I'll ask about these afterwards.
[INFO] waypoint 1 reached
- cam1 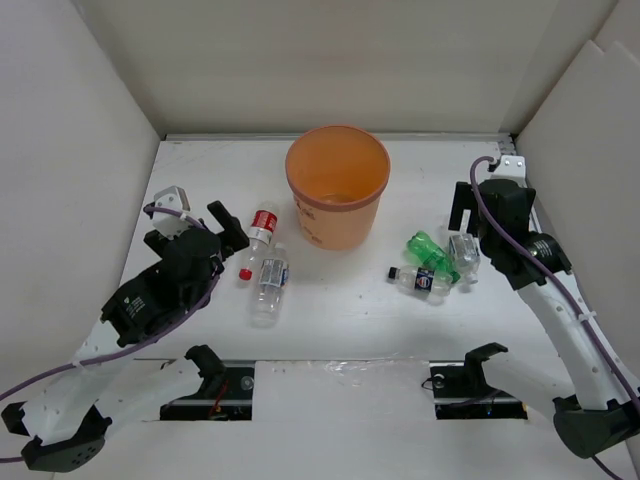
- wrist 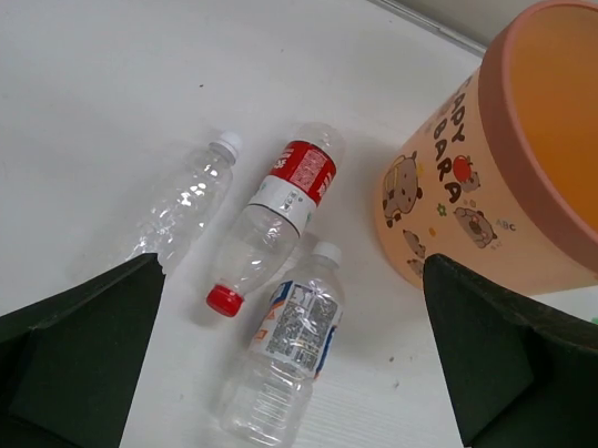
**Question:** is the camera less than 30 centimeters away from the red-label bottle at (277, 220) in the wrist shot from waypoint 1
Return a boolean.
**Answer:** False

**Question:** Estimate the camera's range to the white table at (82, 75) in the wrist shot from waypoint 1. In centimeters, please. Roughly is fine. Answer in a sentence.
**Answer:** The distance between the lens and the white table at (82, 75) in the wrist shot from waypoint 1 is 47 centimeters.

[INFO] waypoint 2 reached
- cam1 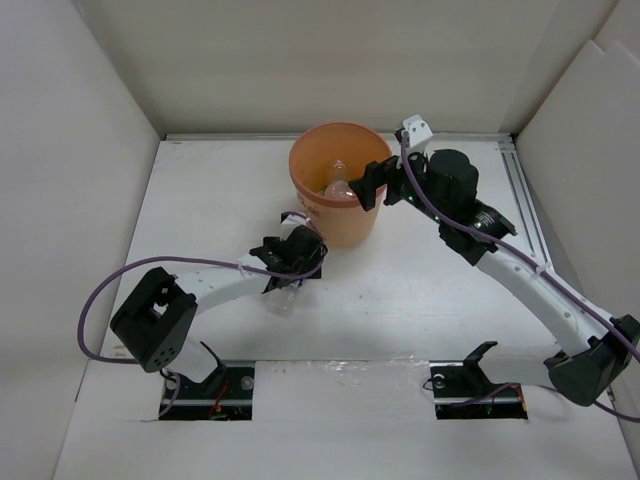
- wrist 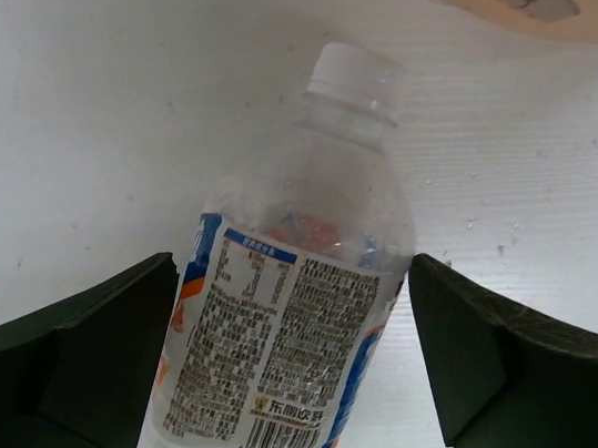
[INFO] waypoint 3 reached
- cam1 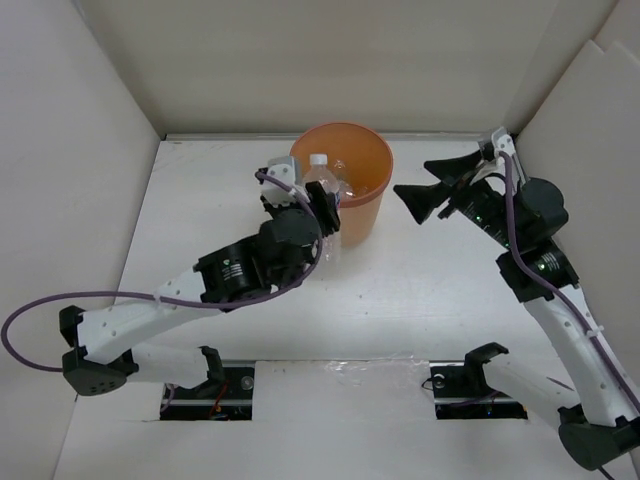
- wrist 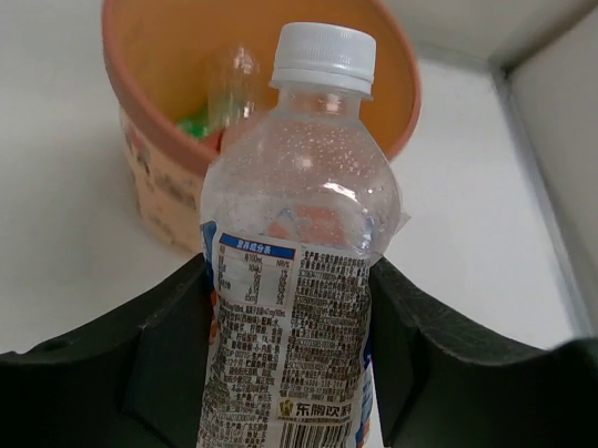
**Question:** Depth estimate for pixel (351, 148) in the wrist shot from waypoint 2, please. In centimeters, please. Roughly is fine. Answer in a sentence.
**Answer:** The depth of pixel (351, 148) in the wrist shot from waypoint 2 is 18 centimeters.

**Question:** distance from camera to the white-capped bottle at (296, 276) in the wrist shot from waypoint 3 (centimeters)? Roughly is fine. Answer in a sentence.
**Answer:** The distance between the lens and the white-capped bottle at (296, 276) in the wrist shot from waypoint 3 is 11 centimeters.

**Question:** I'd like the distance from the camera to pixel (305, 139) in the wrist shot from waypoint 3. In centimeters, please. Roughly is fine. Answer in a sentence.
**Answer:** Measured from the camera, pixel (305, 139) in the wrist shot from waypoint 3 is 12 centimeters away.

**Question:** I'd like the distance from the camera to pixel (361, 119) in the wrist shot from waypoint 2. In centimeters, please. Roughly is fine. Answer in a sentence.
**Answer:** The depth of pixel (361, 119) in the wrist shot from waypoint 2 is 17 centimeters.

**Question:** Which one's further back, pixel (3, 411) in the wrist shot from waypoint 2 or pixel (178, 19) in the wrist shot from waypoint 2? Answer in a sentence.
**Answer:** As for pixel (3, 411) in the wrist shot from waypoint 2 and pixel (178, 19) in the wrist shot from waypoint 2, the farther away is pixel (178, 19) in the wrist shot from waypoint 2.

